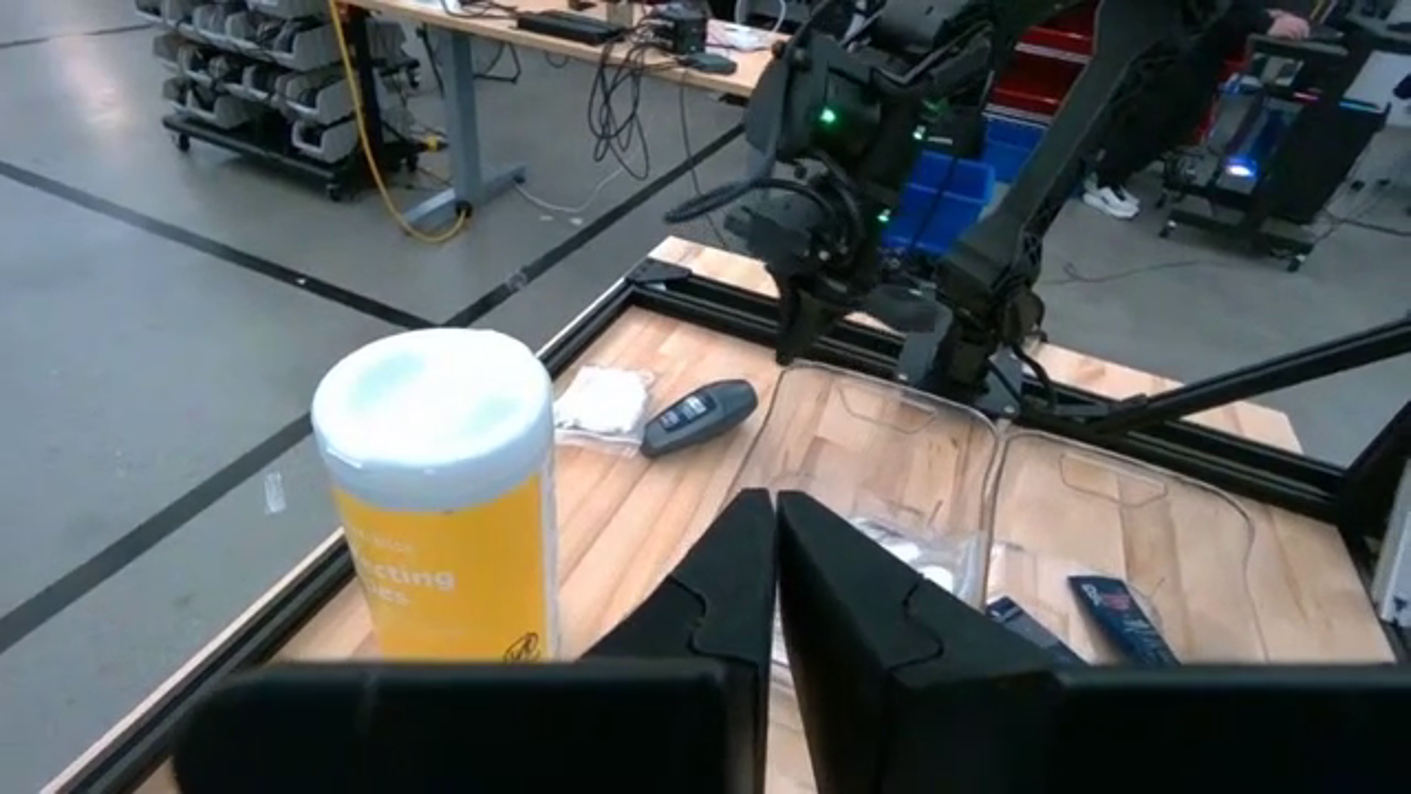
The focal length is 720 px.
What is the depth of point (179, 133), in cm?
292.1
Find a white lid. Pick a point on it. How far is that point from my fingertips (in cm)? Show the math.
Where the fingertips would meet: pixel (777, 527), depth ≈ 11.0 cm
White lid: pixel (435, 411), depth ≈ 31.9 cm
Forward = object depth - fingertip depth = 31.9 - 11.0 = 20.9 cm
Right of the fingertips ≈ -13.4 cm
Down from the fingertips ≈ -1.5 cm
Distance = sqrt(forward^2 + right^2 + down^2) = sqrt(20.9^2 + (-13.4)^2 + (-1.5)^2) = 24.9 cm
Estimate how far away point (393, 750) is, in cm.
3.5
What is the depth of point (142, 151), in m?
2.91
